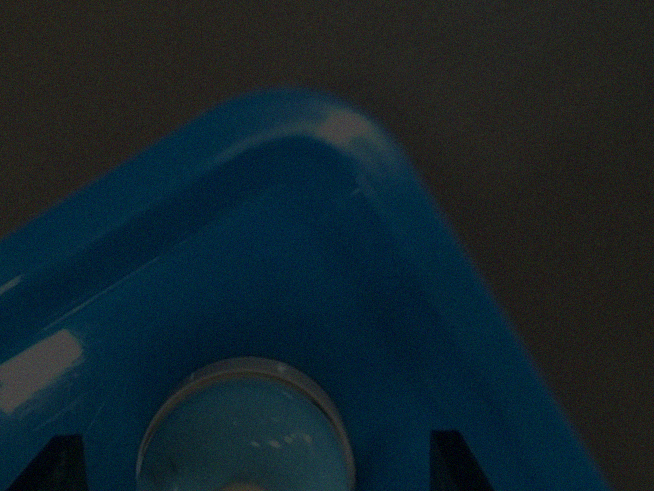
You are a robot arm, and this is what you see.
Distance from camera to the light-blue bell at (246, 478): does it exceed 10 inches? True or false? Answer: false
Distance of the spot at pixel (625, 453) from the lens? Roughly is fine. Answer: around 8 inches
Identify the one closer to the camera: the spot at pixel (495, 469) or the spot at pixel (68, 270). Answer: the spot at pixel (68, 270)
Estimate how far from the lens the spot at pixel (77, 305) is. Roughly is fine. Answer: around 7 inches
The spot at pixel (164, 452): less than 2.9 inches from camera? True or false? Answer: false
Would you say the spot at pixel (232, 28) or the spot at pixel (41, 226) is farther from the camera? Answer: the spot at pixel (232, 28)
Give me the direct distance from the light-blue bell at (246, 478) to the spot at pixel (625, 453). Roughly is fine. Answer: around 5 inches
